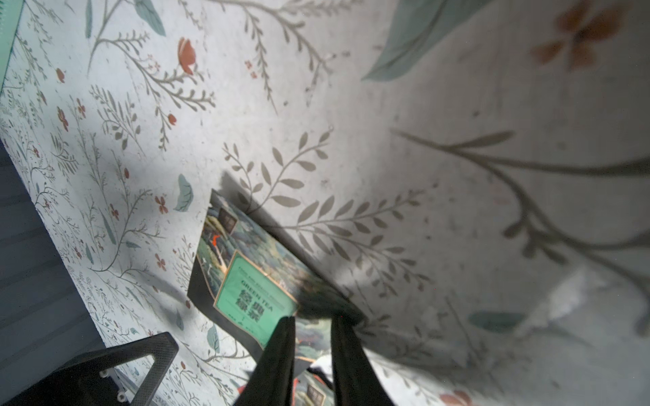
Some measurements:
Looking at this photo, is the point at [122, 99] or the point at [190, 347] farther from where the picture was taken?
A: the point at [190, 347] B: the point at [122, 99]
A
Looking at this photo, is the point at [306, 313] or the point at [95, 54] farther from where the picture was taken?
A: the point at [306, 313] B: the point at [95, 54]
B
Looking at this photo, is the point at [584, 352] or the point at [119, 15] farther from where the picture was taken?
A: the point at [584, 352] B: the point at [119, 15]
B
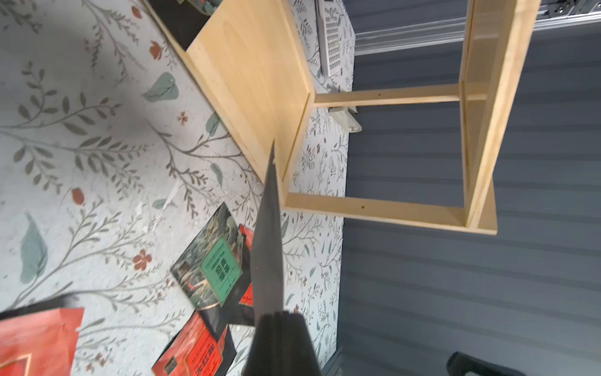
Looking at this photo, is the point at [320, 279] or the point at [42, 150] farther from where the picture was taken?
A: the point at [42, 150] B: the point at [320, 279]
B
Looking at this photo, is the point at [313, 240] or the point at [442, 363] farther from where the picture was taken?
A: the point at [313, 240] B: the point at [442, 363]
B
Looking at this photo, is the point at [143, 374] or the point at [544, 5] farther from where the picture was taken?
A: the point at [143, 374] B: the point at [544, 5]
B
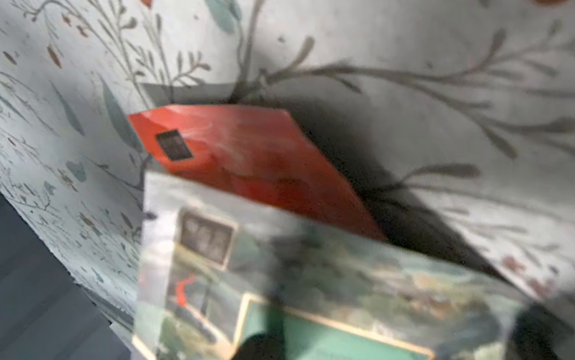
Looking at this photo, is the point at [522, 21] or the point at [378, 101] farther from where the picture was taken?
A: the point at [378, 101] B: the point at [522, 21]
A
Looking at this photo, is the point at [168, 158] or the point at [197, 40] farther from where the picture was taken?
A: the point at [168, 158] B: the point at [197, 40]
A
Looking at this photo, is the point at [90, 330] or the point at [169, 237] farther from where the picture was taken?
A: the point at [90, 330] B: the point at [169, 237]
A
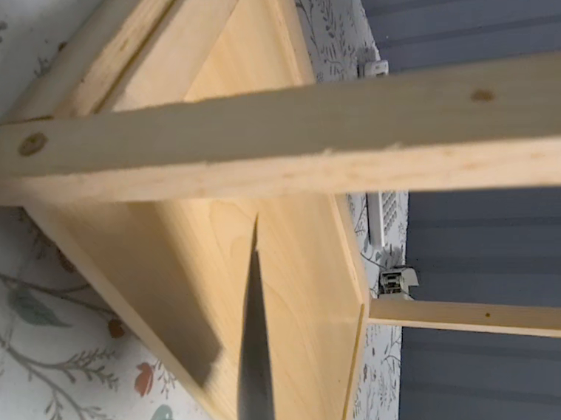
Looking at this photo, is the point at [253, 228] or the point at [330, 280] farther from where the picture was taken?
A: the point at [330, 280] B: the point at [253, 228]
A
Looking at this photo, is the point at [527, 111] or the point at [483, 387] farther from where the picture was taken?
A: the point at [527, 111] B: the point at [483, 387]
B
